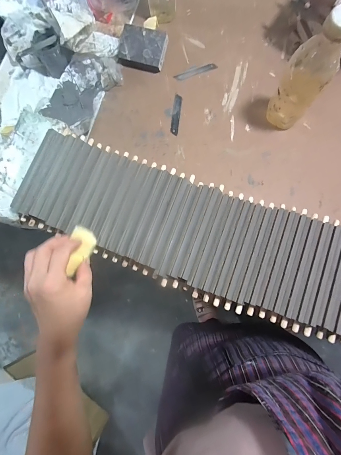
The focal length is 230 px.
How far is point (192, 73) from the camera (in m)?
0.518
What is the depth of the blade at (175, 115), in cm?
51.2
